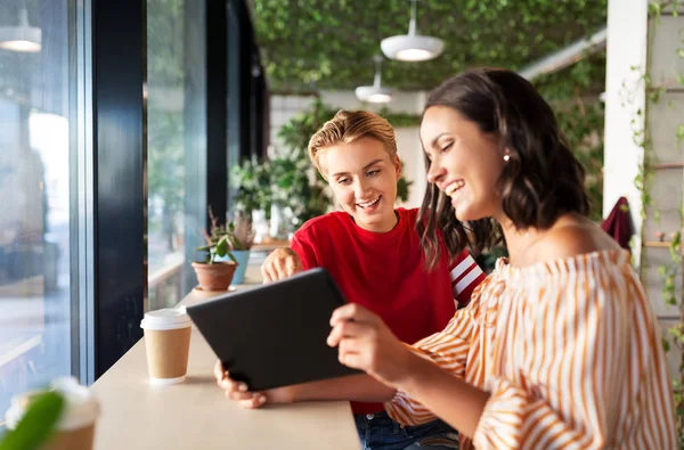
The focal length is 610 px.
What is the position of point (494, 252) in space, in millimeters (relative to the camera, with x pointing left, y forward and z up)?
(-1352, 5449, -243)

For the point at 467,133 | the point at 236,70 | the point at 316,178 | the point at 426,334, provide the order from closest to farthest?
the point at 467,133, the point at 426,334, the point at 316,178, the point at 236,70

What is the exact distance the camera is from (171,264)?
2936 mm

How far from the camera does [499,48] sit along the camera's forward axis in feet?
25.7

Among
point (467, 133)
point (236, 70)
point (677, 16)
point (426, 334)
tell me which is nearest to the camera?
point (467, 133)

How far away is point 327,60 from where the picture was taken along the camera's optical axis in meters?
8.28

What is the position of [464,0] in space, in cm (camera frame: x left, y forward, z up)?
(-118, 589, 216)

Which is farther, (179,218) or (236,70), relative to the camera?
(236,70)

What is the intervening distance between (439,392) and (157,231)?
1912 mm

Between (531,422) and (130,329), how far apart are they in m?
1.26

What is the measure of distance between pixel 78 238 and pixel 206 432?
2.89 ft

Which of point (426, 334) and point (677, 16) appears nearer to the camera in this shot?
point (426, 334)

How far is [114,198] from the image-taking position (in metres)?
1.74

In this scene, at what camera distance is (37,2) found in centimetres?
133

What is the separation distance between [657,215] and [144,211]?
2418mm

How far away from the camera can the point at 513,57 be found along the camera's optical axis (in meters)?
8.45

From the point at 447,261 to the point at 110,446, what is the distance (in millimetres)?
931

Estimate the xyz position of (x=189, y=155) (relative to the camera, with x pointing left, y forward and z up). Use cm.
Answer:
(89, 360, 41)

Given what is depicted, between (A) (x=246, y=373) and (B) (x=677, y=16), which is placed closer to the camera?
(A) (x=246, y=373)

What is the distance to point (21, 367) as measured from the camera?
129 centimetres

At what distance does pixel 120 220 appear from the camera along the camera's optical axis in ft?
5.76

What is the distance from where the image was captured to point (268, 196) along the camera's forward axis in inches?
177

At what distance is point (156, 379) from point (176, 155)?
6.63 feet
